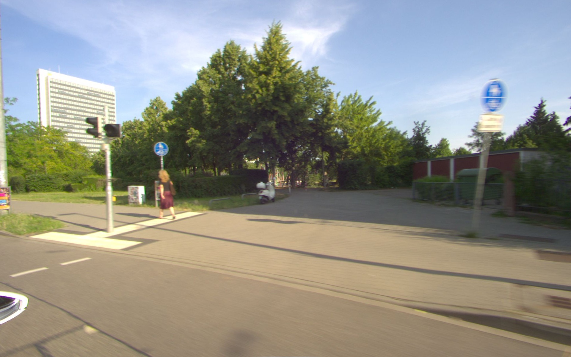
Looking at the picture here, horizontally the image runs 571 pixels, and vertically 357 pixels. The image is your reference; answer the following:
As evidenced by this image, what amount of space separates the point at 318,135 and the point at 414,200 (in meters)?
12.7

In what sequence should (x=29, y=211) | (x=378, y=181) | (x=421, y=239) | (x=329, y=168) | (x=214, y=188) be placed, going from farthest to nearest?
(x=329, y=168)
(x=378, y=181)
(x=214, y=188)
(x=29, y=211)
(x=421, y=239)

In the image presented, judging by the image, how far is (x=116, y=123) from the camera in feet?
26.7

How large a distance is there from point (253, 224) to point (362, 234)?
10.5 ft

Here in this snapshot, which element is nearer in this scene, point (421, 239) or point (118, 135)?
point (421, 239)

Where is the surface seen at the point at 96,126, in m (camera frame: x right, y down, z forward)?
(-5.21, -1.52, 8.05)

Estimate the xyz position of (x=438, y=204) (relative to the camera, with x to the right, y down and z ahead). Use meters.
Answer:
(6.58, 0.85, 12.57)

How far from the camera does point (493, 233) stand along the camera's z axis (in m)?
6.60

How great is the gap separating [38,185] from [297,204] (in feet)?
113

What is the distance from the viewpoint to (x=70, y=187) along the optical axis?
35550 mm

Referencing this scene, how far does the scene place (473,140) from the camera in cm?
2864

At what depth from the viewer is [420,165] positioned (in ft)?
82.3

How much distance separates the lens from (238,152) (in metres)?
23.3

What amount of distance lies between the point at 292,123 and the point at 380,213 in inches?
501

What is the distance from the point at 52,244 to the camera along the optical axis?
7145mm

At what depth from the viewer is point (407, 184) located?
26.2m

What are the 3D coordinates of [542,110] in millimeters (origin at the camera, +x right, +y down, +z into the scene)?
(43776, -12001, 49811)

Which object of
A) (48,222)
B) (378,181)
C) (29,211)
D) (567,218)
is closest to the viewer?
(567,218)

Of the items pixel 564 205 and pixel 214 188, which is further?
pixel 214 188

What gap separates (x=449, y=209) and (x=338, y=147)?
15148mm

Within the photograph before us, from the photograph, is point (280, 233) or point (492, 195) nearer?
point (280, 233)

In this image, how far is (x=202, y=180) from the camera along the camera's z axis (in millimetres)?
20263

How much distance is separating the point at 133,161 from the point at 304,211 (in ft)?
187
